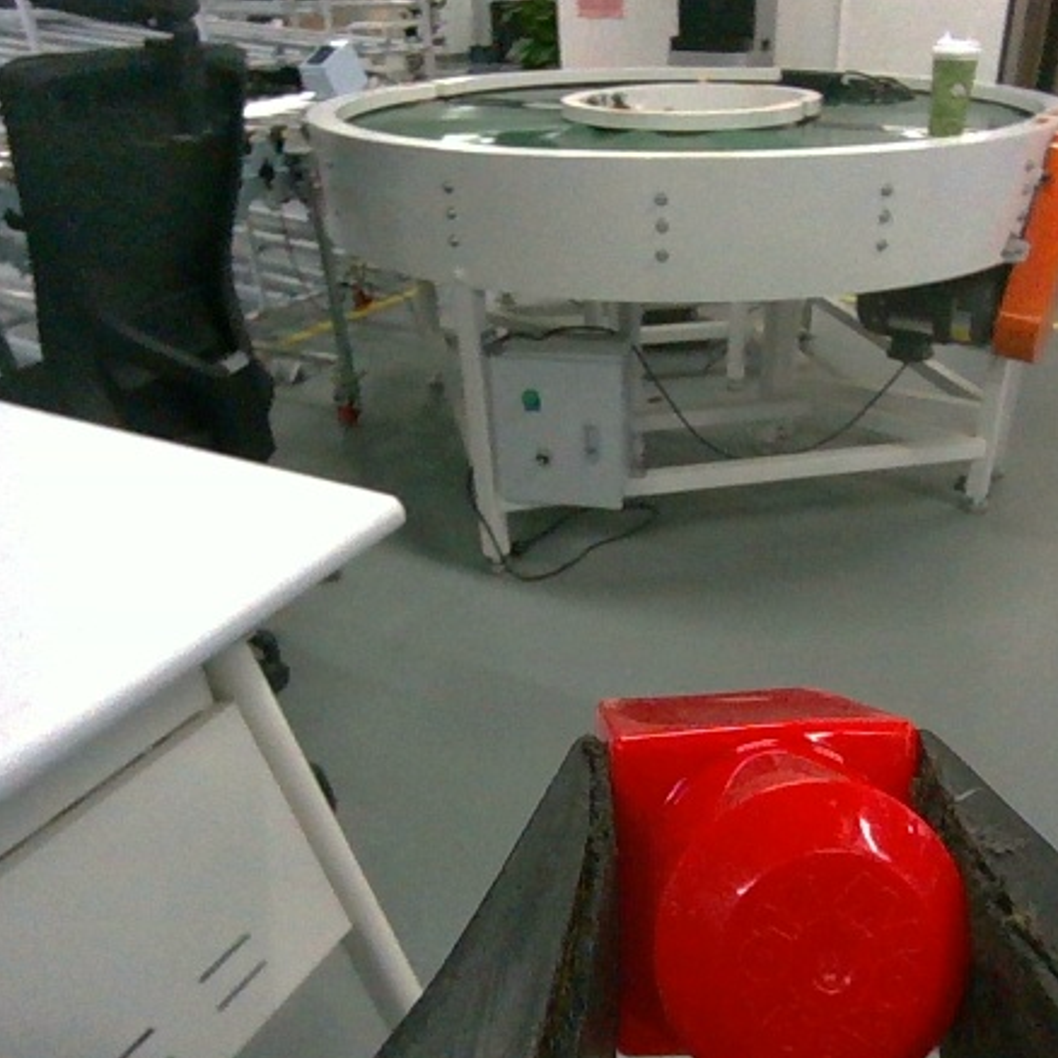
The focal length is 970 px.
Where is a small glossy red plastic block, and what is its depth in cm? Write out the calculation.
Position in the image: (795, 945)
Edges: (621, 910), (961, 890)
Apparent span = √((961 − 621)² + (910 − 890)²) = 341 px
Real span ≈ 2.8 cm
Depth = focal length × real span / apparent span = 970 × 2.8 / 341 = 8.0 cm
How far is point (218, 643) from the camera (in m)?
0.600
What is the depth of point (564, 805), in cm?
8.7
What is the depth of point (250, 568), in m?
0.642
